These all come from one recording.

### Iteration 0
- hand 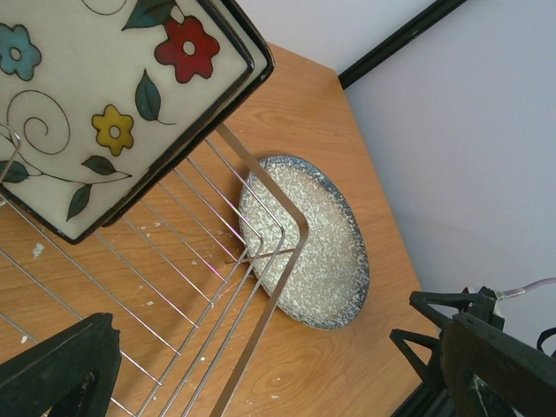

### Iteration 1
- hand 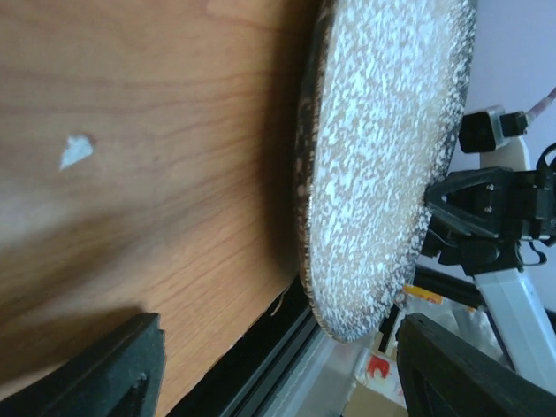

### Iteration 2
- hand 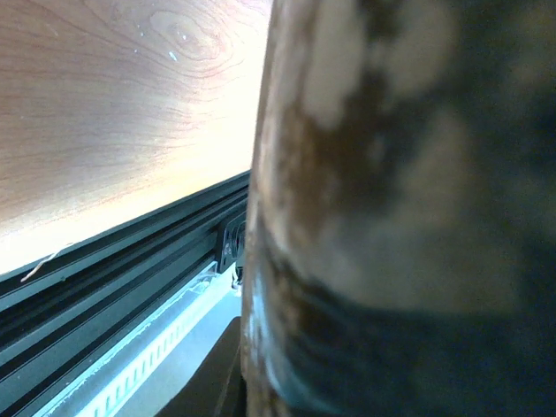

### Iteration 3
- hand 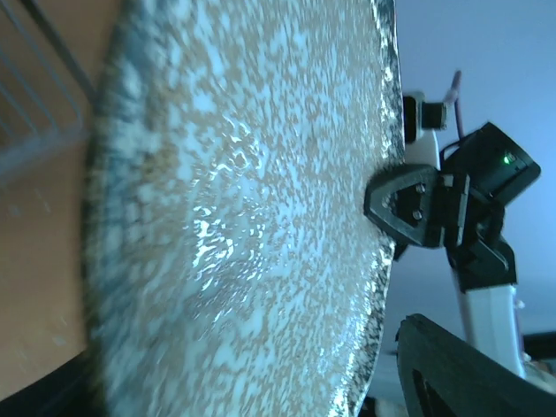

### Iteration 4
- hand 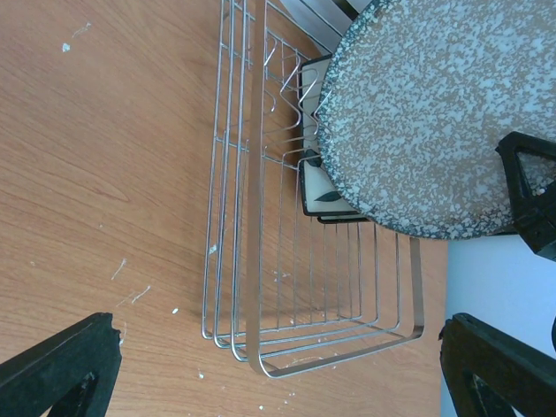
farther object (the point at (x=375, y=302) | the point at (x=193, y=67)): the point at (x=375, y=302)
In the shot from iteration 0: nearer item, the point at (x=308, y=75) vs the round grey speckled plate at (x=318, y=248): the round grey speckled plate at (x=318, y=248)
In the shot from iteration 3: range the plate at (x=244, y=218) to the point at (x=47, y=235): 14 inches
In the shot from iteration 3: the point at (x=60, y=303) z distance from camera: 14 inches
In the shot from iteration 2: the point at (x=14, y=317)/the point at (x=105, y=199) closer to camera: the point at (x=14, y=317)
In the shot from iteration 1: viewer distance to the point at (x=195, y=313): 5 inches
